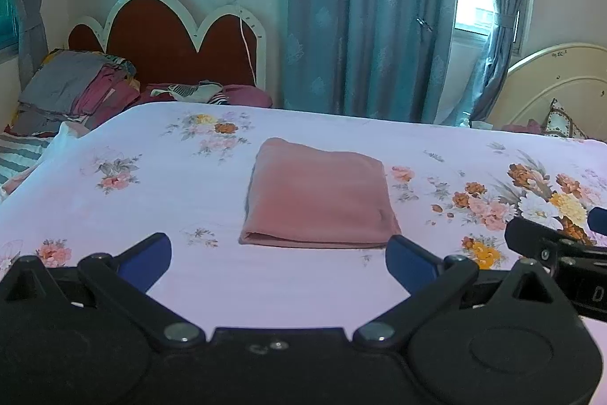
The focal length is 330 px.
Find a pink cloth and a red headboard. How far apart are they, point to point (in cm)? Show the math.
Pink cloth: at (317, 197), depth ≈ 55.2 cm
Red headboard: at (172, 44), depth ≈ 161.2 cm
Offset across the image ≈ 90.3 cm
Depth offset = 161.2 - 55.2 = 106.0 cm
Distance = √(offset across the image² + depth offset²) = √(90.3² + 106.0²) = 139.2 cm
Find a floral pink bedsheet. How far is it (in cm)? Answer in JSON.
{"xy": [181, 284], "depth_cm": 38.2}
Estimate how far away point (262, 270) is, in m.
0.415
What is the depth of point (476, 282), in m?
0.079
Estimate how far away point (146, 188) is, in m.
0.555
